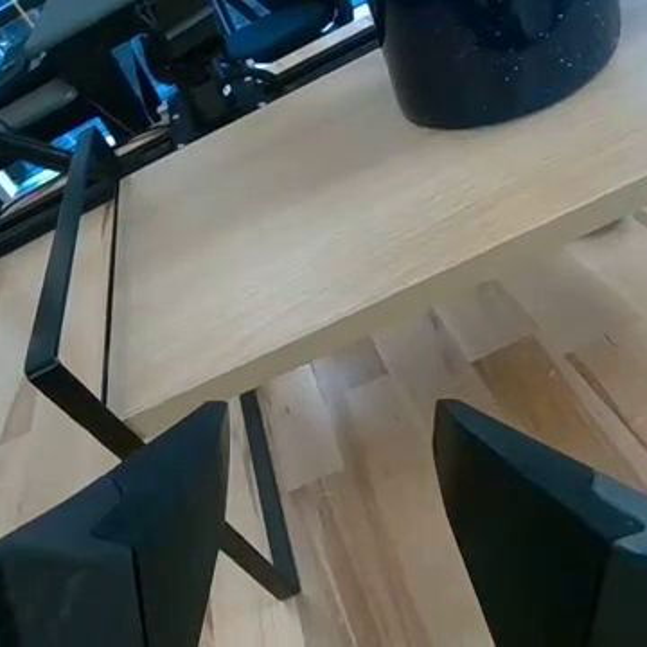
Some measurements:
Pulling the black mug to centre it in the picture: is the leading edge its right or left side?
left
Of two statements, 'the black mug is left of the centre' and 'the black mug is right of the centre', which is false, the second or the first?
the first
